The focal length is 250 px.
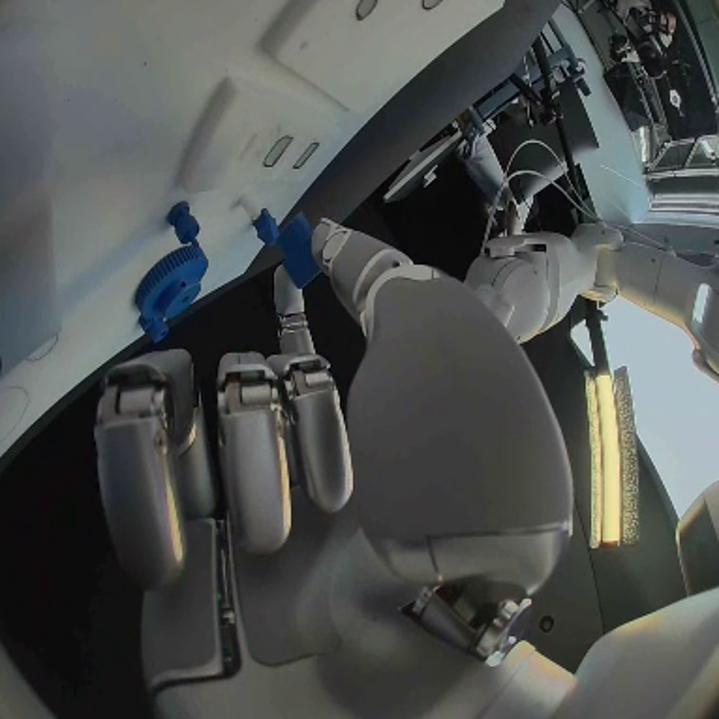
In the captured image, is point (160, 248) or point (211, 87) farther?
point (160, 248)

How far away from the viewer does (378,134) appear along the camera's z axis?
24.7cm

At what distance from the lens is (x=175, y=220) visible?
11.1cm

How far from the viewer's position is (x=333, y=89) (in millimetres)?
110

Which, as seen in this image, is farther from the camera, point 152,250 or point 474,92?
point 474,92

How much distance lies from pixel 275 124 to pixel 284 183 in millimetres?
92

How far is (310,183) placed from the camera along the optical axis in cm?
23.8

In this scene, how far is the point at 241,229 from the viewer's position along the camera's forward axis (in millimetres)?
206

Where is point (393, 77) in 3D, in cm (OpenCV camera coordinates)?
(2.7, -16.8, 14.2)

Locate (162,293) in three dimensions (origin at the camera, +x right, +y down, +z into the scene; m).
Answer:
(-0.142, -0.035, 0.147)

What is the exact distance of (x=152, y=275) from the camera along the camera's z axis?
0.432 ft

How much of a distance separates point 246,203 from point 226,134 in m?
0.081

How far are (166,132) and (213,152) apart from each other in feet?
0.085

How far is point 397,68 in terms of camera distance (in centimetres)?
13.2

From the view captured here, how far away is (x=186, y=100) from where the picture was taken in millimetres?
62

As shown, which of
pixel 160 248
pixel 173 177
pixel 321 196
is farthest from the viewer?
pixel 321 196

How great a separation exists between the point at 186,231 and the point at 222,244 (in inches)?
3.75

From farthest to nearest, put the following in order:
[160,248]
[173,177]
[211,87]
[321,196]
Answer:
[321,196], [160,248], [173,177], [211,87]

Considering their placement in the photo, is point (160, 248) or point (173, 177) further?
point (160, 248)

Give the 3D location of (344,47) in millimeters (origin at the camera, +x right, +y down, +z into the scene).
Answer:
(-7, -120, 84)

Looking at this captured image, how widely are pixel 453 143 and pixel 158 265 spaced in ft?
4.888

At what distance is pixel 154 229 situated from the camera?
0.107 metres

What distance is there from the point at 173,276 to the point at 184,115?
10.3cm
